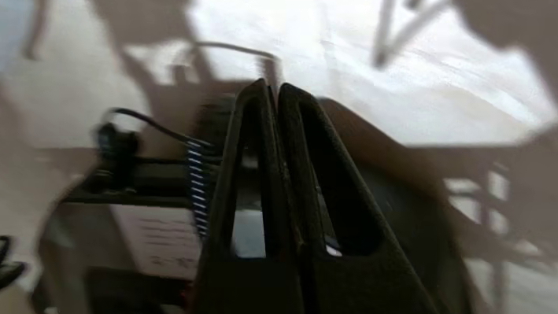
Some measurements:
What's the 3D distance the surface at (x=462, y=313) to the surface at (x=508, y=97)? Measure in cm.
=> Approximately 26.2 cm.
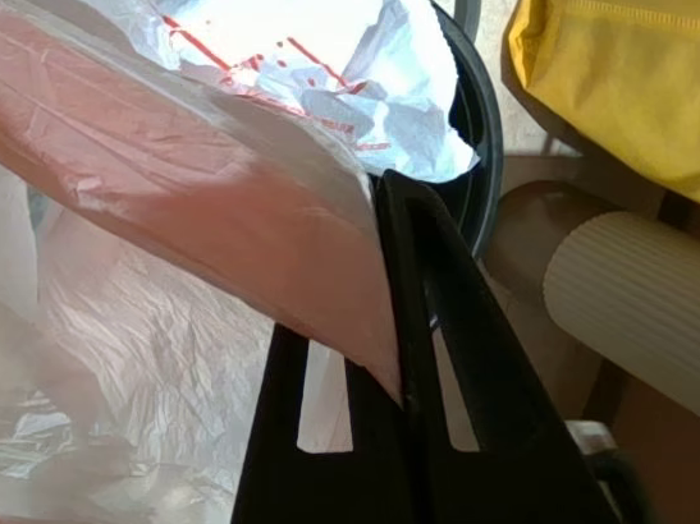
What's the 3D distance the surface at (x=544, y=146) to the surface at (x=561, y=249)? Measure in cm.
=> Approximately 11.5 cm.
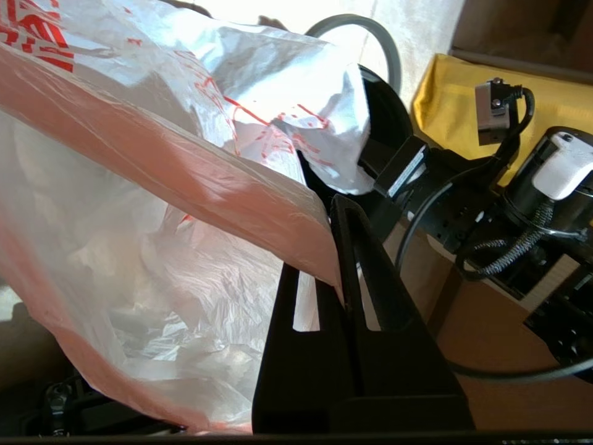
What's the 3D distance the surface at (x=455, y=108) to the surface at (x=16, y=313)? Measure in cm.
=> Approximately 75.9 cm.
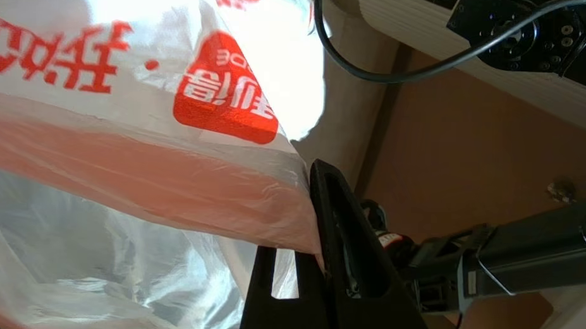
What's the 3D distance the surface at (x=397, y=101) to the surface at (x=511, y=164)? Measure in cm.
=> Approximately 39.4 cm.
